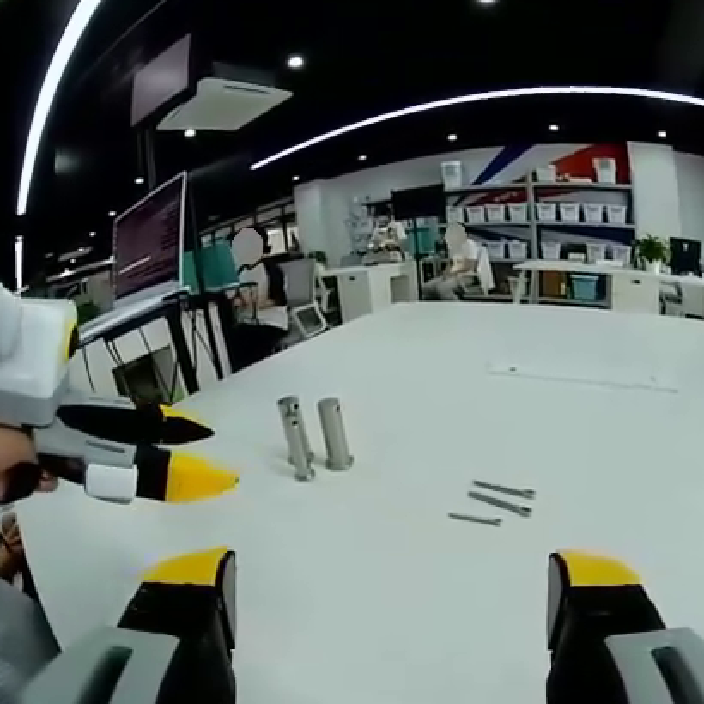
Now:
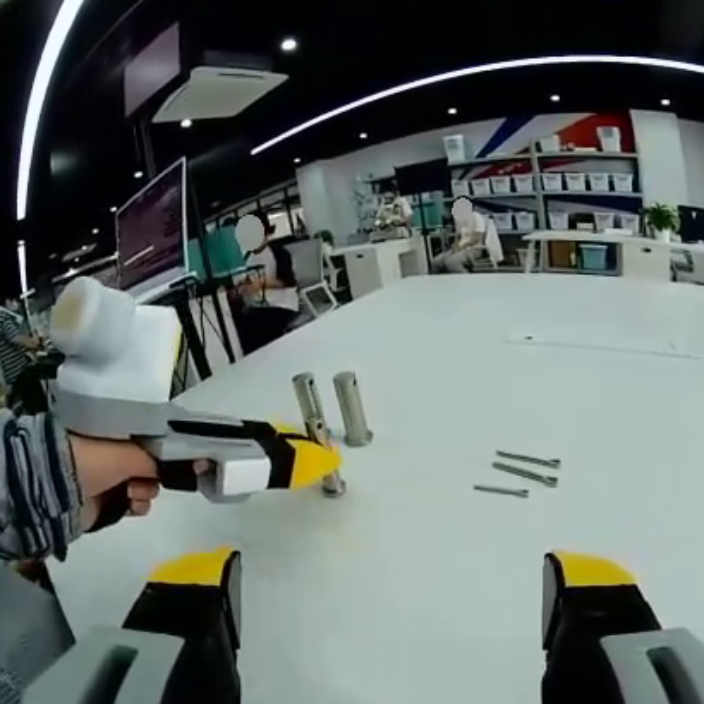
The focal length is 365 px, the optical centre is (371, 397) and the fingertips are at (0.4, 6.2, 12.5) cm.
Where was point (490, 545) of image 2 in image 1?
[462, 570]
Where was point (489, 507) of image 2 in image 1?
[463, 535]
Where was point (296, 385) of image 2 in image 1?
[281, 408]
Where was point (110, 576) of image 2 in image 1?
[86, 567]
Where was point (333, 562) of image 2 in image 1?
[314, 579]
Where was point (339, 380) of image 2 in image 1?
[322, 405]
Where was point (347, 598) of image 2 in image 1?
[324, 612]
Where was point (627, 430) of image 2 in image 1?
[604, 462]
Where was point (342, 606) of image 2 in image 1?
[319, 619]
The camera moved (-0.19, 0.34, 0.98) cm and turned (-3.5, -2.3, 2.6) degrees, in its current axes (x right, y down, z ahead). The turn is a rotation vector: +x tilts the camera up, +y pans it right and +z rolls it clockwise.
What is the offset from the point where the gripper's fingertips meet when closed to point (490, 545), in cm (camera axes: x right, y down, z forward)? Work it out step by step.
Same point in image 1: (462, 570)
Lens distortion: too large to triangulate
Estimated depth ≈ 19.7 cm
Right of the camera ≈ 7.1 cm
Down from the camera ≈ 8.8 cm
Offset = (right, down, depth) − fingertips = (7.1, 8.8, 19.7) − (0.4, 6.2, 12.5) = (6.7, 2.6, 7.2) cm
Between the fingers? no
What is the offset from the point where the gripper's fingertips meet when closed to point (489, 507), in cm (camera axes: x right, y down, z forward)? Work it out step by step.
Same point in image 1: (463, 535)
Lens distortion: small
With the camera's turn undone = (463, 535) rotated by (3.5, 2.3, -2.6) degrees = (482, 507)
Disparity in x = 482 − 489 = -7 px, too small to triangulate
Estimated depth ≈ 22.6 cm
Right of the camera ≈ 7.8 cm
Down from the camera ≈ 7.3 cm
Offset = (right, down, depth) − fingertips = (7.8, 7.3, 22.6) − (0.4, 6.2, 12.5) = (7.4, 1.1, 10.1) cm
Between the fingers? no
